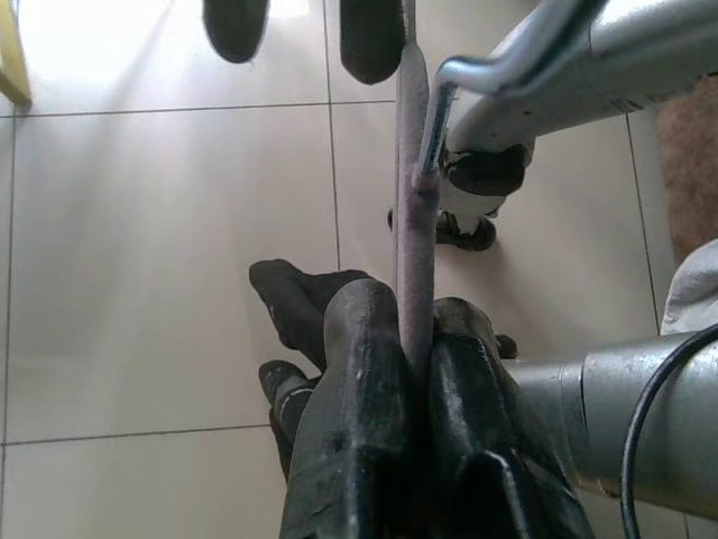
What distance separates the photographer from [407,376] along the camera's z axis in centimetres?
6.8

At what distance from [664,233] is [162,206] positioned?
35.03 inches

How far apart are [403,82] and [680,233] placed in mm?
922

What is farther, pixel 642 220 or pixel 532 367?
pixel 642 220

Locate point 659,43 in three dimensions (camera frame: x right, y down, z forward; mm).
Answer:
(172, -131, 260)

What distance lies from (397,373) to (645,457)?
212 millimetres

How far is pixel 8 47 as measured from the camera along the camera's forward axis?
77.0 cm

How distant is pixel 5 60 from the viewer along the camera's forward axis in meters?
0.760

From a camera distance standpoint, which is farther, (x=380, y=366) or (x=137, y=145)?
(x=137, y=145)

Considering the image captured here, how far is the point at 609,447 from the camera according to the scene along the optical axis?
22.7cm

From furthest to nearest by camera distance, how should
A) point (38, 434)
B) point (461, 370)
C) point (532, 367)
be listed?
point (38, 434) > point (532, 367) > point (461, 370)

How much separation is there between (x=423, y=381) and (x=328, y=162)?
74.4cm

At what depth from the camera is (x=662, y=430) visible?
20.6 centimetres

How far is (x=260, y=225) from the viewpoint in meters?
0.764

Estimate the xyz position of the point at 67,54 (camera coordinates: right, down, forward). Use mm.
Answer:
(-514, -374, 785)

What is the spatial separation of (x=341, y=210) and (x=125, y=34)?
1.625 feet

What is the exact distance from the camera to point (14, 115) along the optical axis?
0.768 metres

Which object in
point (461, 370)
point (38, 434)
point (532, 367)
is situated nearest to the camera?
point (461, 370)

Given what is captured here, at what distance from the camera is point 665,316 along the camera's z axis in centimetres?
76.1

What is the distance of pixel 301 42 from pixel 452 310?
83.8cm

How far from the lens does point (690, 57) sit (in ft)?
0.841

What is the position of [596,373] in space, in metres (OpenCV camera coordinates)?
(0.127, 0.057, 0.244)

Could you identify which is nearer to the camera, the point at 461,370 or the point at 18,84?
the point at 461,370
